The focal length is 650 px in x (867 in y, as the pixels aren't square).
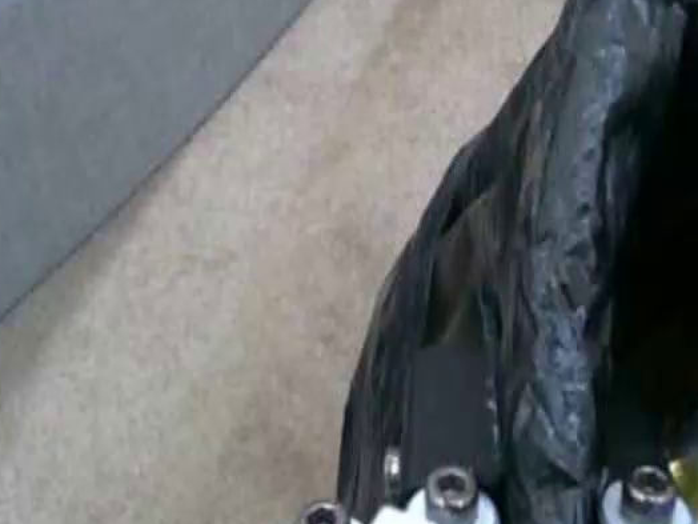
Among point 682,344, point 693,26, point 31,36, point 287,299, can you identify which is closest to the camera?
point 693,26

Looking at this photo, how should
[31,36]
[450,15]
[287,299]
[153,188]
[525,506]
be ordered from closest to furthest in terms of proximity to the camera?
[525,506] < [31,36] < [287,299] < [153,188] < [450,15]

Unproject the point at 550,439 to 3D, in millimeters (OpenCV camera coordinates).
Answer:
(29, 19, 90)

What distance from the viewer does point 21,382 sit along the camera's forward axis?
516mm

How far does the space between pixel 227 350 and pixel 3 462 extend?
0.525 feet

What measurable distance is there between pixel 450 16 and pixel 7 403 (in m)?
0.518

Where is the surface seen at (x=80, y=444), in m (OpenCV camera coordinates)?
(-0.188, 0.099, 0.488)

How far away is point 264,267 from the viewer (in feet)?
1.857

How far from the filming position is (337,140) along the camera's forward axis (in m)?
0.642

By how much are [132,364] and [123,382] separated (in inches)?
0.50

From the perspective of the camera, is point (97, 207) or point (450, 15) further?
point (450, 15)

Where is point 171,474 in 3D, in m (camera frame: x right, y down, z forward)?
(-0.123, 0.113, 0.472)

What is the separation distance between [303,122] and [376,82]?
0.086 meters

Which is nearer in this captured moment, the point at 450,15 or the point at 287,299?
the point at 287,299

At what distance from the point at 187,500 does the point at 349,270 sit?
19.1cm

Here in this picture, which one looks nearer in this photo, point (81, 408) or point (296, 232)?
point (81, 408)

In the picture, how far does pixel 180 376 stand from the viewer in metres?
0.514

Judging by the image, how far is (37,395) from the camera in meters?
0.510

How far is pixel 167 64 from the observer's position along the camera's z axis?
0.589 metres

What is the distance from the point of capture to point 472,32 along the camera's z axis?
2.380ft

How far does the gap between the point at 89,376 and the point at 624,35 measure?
0.482 m

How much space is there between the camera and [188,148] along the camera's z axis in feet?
2.100

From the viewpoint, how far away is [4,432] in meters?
0.496
